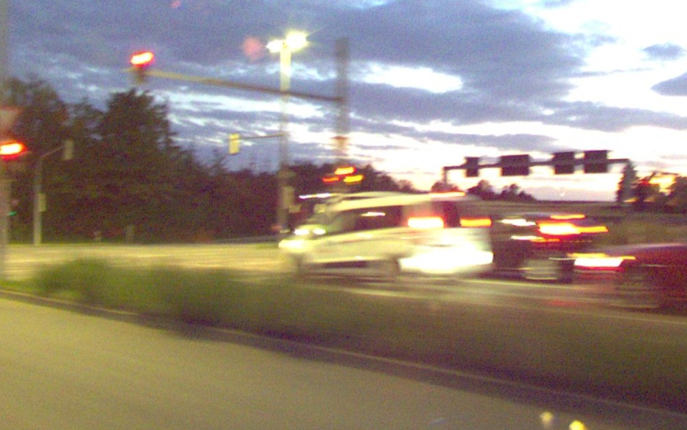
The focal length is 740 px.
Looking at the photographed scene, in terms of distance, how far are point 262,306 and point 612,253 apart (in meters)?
5.67

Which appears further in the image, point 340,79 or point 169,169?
point 169,169

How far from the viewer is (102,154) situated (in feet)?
200

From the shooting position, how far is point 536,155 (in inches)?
2912

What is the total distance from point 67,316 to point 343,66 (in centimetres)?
1826

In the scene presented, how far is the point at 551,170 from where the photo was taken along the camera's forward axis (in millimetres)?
73991

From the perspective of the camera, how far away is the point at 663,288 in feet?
33.7

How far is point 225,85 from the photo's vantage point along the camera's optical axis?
23.9 meters

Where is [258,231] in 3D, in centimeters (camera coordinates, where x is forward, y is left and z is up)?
(6999, 810, -150)

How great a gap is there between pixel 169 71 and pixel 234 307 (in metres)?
15.2

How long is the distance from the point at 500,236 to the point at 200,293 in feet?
29.8

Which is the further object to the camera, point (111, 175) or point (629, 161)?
point (629, 161)

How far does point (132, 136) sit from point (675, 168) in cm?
4507

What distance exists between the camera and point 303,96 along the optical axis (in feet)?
85.7

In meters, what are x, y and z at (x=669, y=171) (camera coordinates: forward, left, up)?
(28.37, -12.67, 1.66)

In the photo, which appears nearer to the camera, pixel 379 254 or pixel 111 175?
pixel 379 254

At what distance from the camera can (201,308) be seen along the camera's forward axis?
8957mm

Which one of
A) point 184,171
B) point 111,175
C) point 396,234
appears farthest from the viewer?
point 184,171

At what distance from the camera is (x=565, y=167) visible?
71.9 m

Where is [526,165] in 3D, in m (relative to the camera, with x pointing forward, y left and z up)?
(75.07, -18.79, 4.91)

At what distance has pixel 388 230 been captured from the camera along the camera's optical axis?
14.3m

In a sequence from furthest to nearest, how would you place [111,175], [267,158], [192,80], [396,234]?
[267,158] > [111,175] > [192,80] > [396,234]

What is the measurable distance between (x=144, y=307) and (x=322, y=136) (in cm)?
1811
